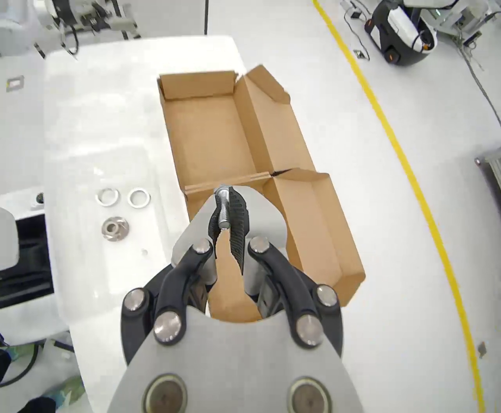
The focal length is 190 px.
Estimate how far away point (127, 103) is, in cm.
50.6
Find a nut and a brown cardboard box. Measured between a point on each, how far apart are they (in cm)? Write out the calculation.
Nut: at (114, 228), depth ≈ 41.7 cm
Brown cardboard box: at (232, 132), depth ≈ 54.4 cm
Gap in the image plane ≈ 36.2 cm
Depth gap = 54.4 - 41.7 = 12.7 cm
Straight-line distance = sqrt(gap in the image plane^2 + depth gap^2) = sqrt(36.2^2 + 12.7^2) = 38.4 cm
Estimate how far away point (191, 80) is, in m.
0.508
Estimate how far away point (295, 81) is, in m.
1.611
